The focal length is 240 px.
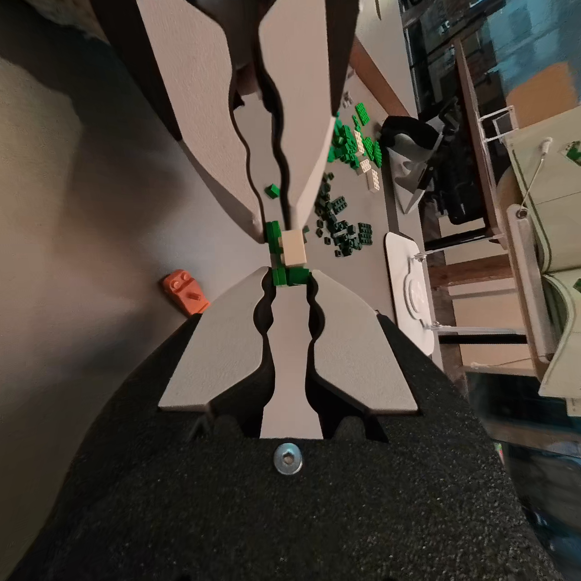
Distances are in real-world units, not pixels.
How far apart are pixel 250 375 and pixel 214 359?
13mm

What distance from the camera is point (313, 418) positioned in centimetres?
23.0

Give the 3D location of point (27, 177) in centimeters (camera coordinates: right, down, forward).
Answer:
(-12.7, -5.5, 11.8)

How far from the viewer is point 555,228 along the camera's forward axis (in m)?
0.291

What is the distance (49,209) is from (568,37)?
504.8cm

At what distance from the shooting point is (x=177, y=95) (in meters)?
0.091

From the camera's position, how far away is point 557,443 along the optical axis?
2.506 meters

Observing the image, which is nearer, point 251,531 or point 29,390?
point 251,531

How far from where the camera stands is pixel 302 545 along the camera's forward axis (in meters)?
0.039

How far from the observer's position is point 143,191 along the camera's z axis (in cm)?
15.4

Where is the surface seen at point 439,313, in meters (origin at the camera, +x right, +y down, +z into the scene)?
(1.750, 0.271, 2.856)

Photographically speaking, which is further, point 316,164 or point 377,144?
point 377,144

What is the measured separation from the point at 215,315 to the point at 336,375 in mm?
50

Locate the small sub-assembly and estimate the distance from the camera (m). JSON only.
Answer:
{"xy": [287, 257], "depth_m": 0.113}

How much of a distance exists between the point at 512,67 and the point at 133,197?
4999 mm

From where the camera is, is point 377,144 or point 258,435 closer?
point 258,435

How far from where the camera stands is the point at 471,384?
321.8 centimetres

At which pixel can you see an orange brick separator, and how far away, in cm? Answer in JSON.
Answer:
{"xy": [185, 293], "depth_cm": 15.2}

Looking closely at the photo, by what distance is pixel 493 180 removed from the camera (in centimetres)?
159.6
